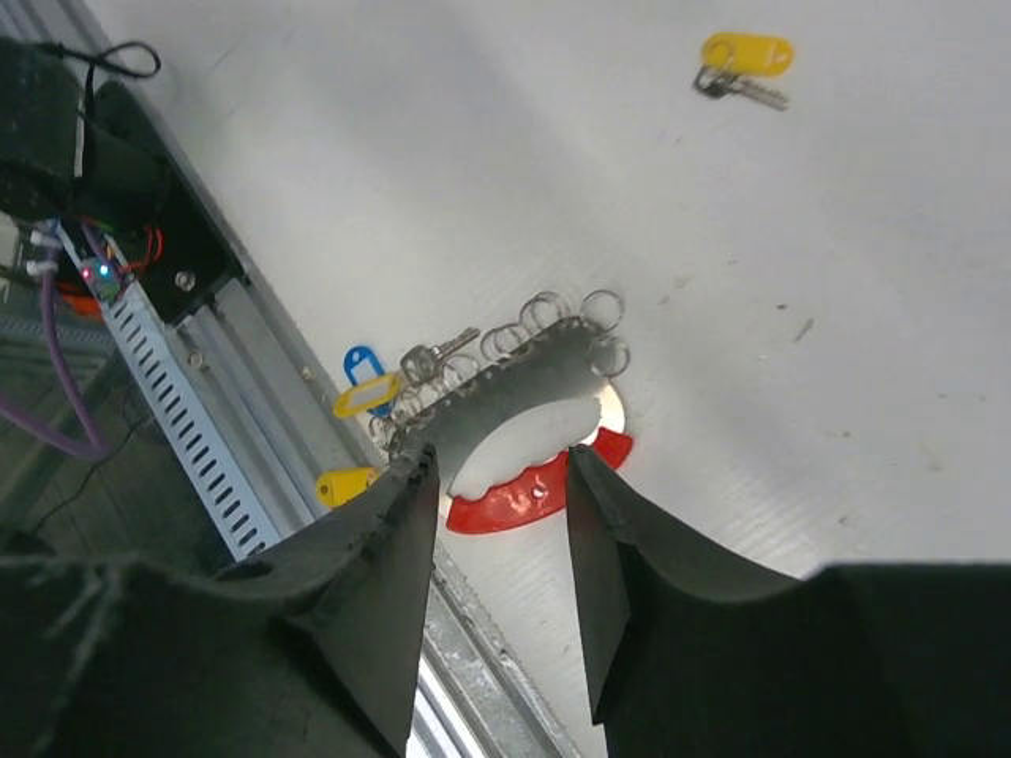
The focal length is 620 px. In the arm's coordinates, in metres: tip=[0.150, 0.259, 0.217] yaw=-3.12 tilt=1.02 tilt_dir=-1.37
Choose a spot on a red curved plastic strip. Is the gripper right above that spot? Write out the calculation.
Red curved plastic strip: pixel (528, 498)
Where the gripper would land: (607, 454)
Gap right in the picture ≈ -0.044 m
Gap up in the picture ≈ -0.025 m
Picture right, in the arm's axes = (cos(yaw), sin(yaw)) = (cos(-3.12), sin(-3.12)) = (-1.000, -0.022)
Picture up, in the arm's axes = (-sin(yaw), cos(yaw)) = (0.022, -1.000)
Move = gap right × picture right + gap up × picture up = -0.044 × (-1.000, -0.022) + (-0.025) × (0.022, -1.000) = (0.043, 0.026) m
Goal = tip + move = (0.150, 0.259) + (0.043, 0.026) = (0.193, 0.285) m
Distance to move = √(0.043² + 0.026²) = 0.050 m
Lined up (within 0.02 m)? 0.050 ≥ 0.02, so no
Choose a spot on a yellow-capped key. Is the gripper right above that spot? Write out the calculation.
Yellow-capped key: pixel (729, 51)
Where the gripper would land: (607, 454)
Gap right in the picture ≈ 0.072 m
Gap up in the picture ≈ 0.222 m
Picture right, in the arm's axes = (cos(yaw), sin(yaw)) = (cos(-3.12), sin(-3.12)) = (-1.000, -0.022)
Picture up, in the arm's axes = (-sin(yaw), cos(yaw)) = (0.022, -1.000)
Move = gap right × picture right + gap up × picture up = 0.072 × (-1.000, -0.022) + 0.222 × (0.022, -1.000) = (-0.067, -0.224) m
Goal = tip + move = (0.150, 0.259) + (-0.067, -0.224) = (0.083, 0.035) m
Distance to move = √((-0.067)² + (-0.224)²) = 0.234 m
Lined up (within 0.02 m)? 0.234 ≥ 0.02, so no
